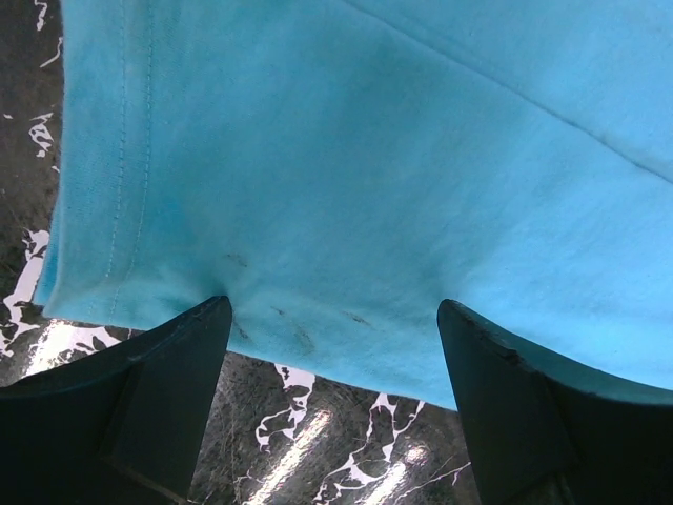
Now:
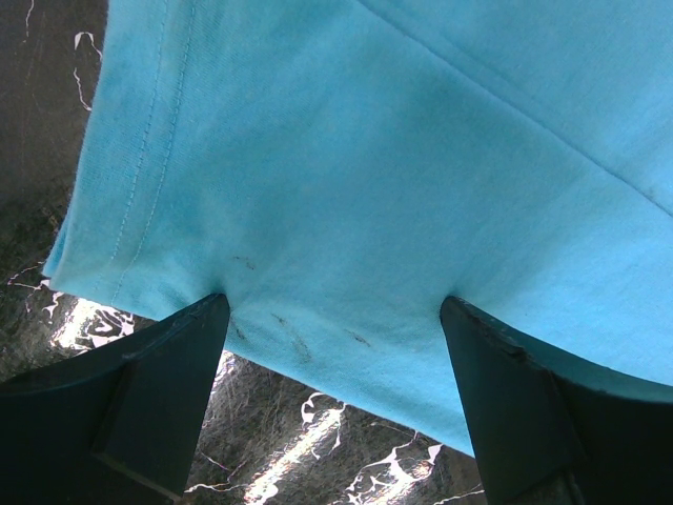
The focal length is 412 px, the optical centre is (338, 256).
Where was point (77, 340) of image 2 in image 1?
hidden
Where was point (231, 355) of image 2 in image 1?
hidden
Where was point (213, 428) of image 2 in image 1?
hidden
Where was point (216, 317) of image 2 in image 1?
on the gripper
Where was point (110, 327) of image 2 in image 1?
hidden
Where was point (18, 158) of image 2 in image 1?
out of view
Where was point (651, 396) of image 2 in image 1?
on the gripper
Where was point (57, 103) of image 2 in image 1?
out of view
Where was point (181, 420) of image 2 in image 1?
on the gripper
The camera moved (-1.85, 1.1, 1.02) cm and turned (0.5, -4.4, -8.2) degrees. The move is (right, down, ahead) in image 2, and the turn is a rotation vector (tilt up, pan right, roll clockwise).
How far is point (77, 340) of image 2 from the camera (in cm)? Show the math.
Same point in image 1: hidden, so can't triangulate
Depth by eye ≈ 16.1 cm
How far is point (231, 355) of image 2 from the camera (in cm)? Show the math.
Same point in image 1: hidden, so can't triangulate
Depth by eye ≈ 16.3 cm
